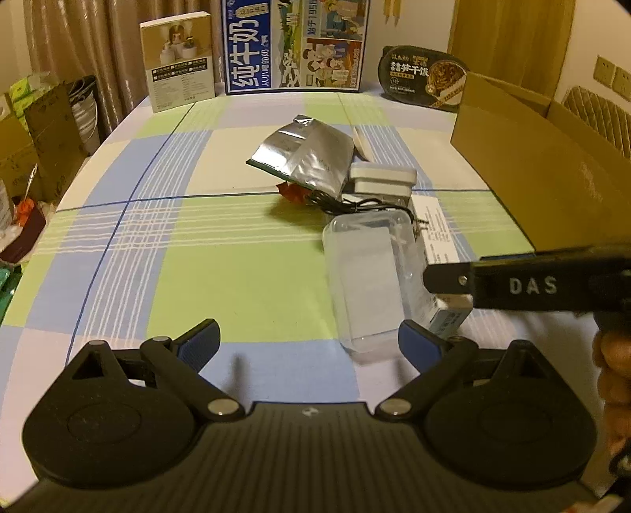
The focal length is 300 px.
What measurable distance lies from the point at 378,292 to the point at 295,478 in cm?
16.4

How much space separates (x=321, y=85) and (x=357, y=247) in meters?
0.47

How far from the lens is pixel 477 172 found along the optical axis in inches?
14.27

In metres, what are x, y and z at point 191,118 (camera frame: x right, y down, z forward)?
(-0.205, -0.227, 0.442)

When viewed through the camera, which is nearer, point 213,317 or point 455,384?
point 455,384

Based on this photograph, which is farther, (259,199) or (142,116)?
(142,116)

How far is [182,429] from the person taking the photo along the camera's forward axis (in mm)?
49

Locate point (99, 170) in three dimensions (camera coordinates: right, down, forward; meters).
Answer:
(-0.309, -0.118, 0.338)

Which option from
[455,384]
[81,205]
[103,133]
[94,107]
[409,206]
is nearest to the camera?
[455,384]

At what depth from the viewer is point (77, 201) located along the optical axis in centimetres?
29.1

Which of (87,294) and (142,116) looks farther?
(142,116)

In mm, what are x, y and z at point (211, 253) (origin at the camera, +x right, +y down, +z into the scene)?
(-86, 2, 246)

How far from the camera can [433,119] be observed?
492 mm

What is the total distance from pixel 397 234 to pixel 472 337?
101 mm

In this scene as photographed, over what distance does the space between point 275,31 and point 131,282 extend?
49.5 cm

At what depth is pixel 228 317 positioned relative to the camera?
0.20 metres

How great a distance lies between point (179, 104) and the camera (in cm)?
48.4

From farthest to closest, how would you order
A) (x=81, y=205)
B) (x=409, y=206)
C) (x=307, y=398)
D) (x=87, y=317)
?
(x=81, y=205) → (x=409, y=206) → (x=87, y=317) → (x=307, y=398)

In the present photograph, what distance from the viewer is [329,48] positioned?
18.70 inches

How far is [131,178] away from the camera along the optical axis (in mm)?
323

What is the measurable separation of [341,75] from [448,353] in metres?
0.59

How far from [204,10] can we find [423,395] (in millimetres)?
1523

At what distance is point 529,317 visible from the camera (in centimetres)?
20.6
